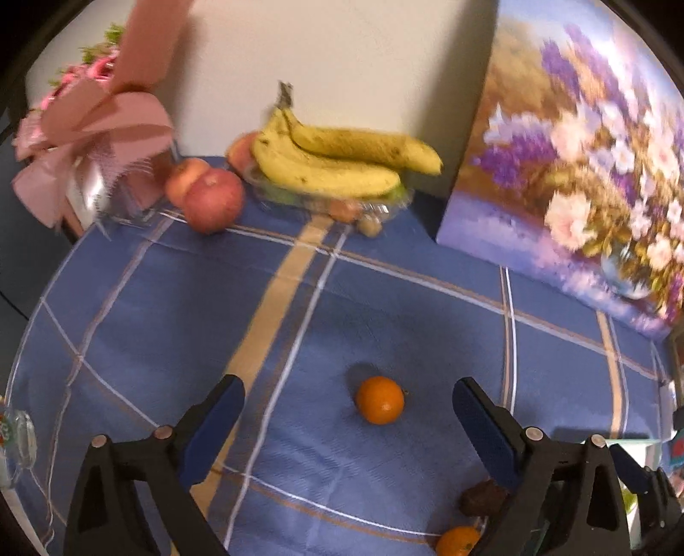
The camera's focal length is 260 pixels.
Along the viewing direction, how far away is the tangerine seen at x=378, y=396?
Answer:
Approximately 6.6 in
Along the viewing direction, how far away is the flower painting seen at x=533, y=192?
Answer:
Approximately 8.1 in
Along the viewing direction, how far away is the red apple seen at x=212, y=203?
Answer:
Approximately 9.5 in
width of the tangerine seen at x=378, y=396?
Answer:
Approximately 1.3 in
